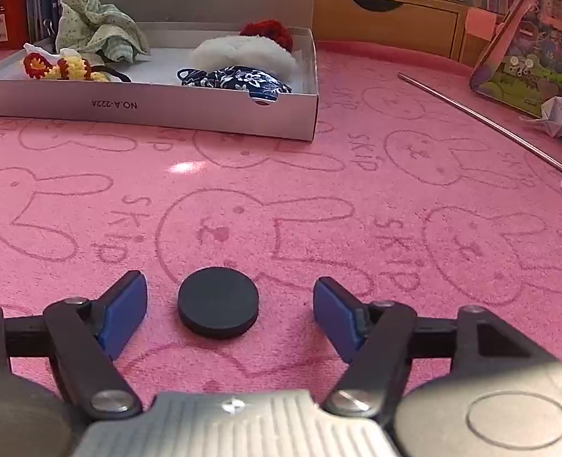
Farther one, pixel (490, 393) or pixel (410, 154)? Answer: pixel (410, 154)
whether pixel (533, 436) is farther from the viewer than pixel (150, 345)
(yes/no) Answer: no
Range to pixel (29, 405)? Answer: 2.0 inches
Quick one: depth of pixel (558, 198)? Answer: 10.3 inches
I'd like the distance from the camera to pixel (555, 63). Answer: 14.0 inches
